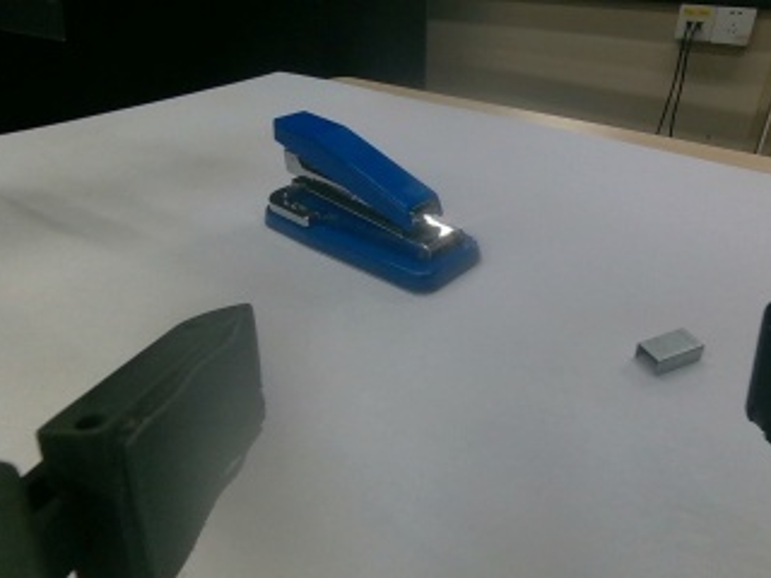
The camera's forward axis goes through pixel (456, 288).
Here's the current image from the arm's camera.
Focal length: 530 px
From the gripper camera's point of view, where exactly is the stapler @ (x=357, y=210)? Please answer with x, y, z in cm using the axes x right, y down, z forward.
(-5.2, -4.1, 27.7)
